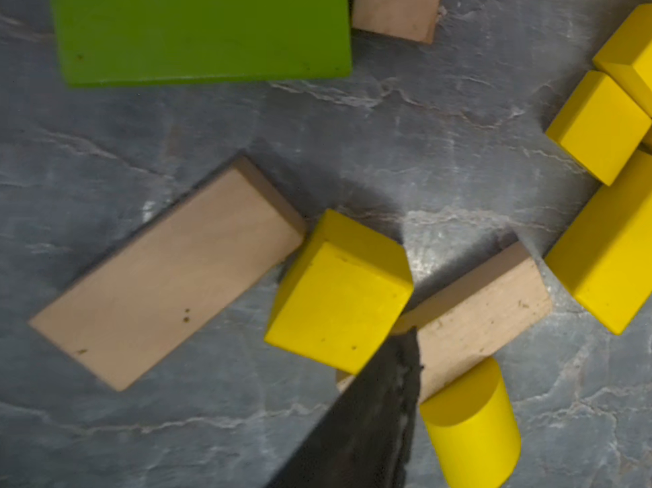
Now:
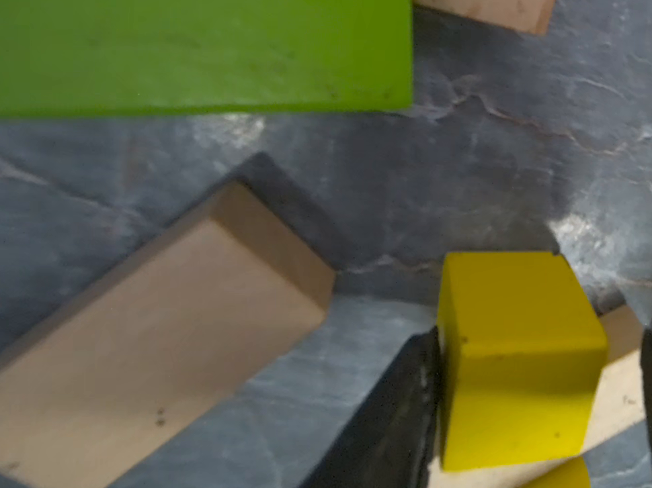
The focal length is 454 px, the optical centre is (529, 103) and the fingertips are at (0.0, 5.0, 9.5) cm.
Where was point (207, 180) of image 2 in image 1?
[221, 154]
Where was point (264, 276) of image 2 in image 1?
[264, 209]
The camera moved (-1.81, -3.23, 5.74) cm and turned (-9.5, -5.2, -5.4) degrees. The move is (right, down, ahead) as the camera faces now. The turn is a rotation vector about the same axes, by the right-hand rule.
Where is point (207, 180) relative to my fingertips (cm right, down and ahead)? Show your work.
Match in image 1: (221, 154)
Lens distortion: small
Without the rotation = (221, 154) rotated by (9.5, 5.2, 5.4) degrees = (278, 52)
Disparity in y = 52 - 180 = -128 px
Pixels from centre = 52 - 103 = -51 px
Depth = (focal length * move down - pixels from centre * move ahead) / disparity = (454 * (-3.23) - (-51) * 5.74) / (-128) = (-1466.42 - (-292.74)) / (-128) = -1173.68 / (-128) = 9.2 cm
Right of the camera = (x - centre x) * depth / focal length = (207 - 529) * 9.2 / 454 = -6.5 cm
Down from the camera = (y - centre y) * depth / focal length = (180 - 103) * 9.2 / 454 = 1.6 cm
Offset = (right, down, depth) - fingertips = (-6.5, 1.6, 9.2) - (0.0, 5.0, 9.5) = (-6.5, -3.4, -0.3) cm
Between the fingers? no
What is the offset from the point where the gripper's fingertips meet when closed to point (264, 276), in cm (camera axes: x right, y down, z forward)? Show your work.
Match in image 1: (264, 209)
Lens distortion: small
Without the rotation = (264, 209) rotated by (9.5, 5.2, 5.4) degrees = (316, 107)
Disparity in y = 107 - 276 = -169 px
Pixels from centre = 107 - 103 = 4 px
Depth = (focal length * move down - pixels from centre * move ahead) / disparity = (454 * (-3.23) - 4 * 5.74) / (-169) = (-1466.42 - 22.96) / (-169) = -1489.38 / (-169) = 8.8 cm
Right of the camera ≈ -5.2 cm
Down from the camera ≈ 3.2 cm
Offset = (right, down, depth) - fingertips = (-5.2, 3.2, 8.8) - (0.0, 5.0, 9.5) = (-5.2, -1.8, -0.7) cm
Between the fingers? no
